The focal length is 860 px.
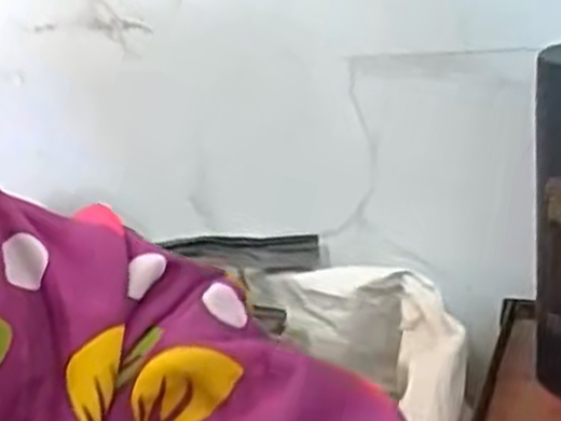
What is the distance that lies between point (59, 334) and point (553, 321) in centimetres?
30.7

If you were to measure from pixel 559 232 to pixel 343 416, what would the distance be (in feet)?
0.866

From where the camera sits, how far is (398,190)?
0.620m

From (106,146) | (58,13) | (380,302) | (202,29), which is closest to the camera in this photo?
(202,29)

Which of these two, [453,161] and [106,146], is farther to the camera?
[106,146]

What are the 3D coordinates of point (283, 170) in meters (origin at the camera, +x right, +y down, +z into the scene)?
(0.002, -0.031, 0.657)

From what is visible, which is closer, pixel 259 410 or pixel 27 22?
pixel 259 410

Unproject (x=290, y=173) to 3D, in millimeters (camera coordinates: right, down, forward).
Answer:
(8, -28, 657)

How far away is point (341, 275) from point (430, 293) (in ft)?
0.199

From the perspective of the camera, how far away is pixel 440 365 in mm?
485

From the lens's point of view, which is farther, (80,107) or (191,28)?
(80,107)

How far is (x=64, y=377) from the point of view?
227mm

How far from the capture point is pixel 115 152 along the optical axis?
2.172ft

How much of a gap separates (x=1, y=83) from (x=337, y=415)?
0.531 meters

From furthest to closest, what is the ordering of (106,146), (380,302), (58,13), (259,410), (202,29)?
(106,146) > (58,13) > (380,302) > (202,29) > (259,410)

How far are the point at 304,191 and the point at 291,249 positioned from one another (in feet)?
0.287

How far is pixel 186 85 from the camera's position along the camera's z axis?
0.554 meters

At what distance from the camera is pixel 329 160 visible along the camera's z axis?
0.622 metres

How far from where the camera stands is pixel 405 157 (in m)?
0.590

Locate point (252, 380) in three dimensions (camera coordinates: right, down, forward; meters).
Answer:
(-0.007, 0.045, 0.229)

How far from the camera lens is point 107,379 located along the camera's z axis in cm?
23.3

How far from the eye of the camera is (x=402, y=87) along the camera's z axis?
1.811 feet

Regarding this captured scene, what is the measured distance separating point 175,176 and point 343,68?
16.1cm
